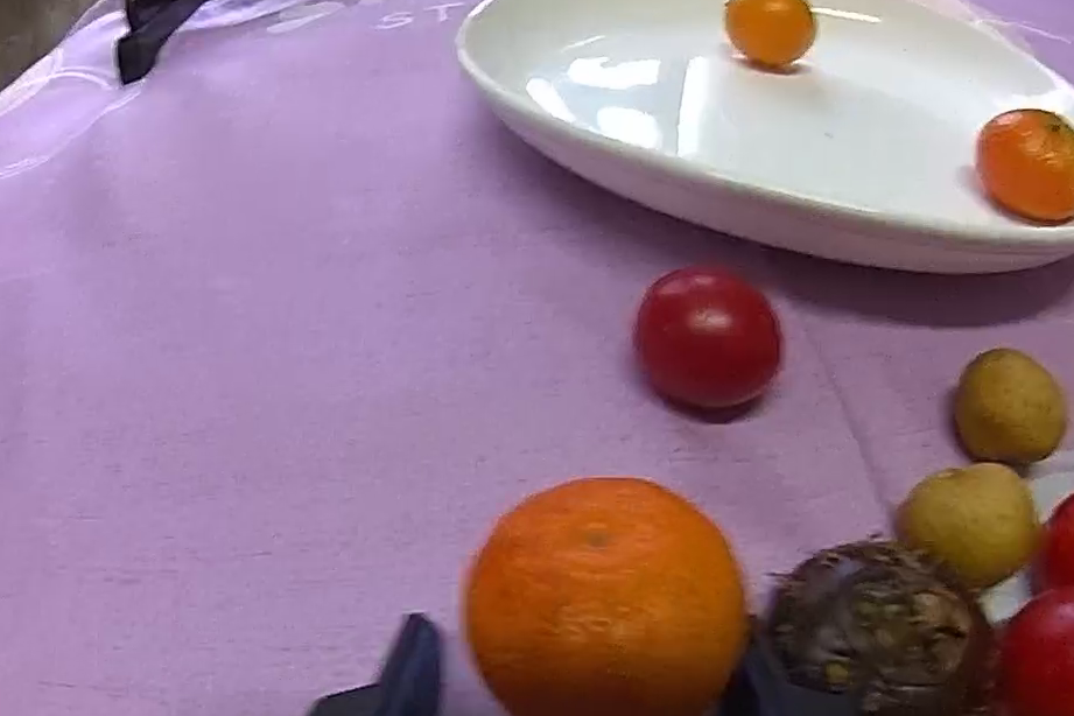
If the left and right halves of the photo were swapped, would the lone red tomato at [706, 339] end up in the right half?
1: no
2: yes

1

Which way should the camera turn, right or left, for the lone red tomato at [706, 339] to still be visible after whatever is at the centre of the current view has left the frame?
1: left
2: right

2

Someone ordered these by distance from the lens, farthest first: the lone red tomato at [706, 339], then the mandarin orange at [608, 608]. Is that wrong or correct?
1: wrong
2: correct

2

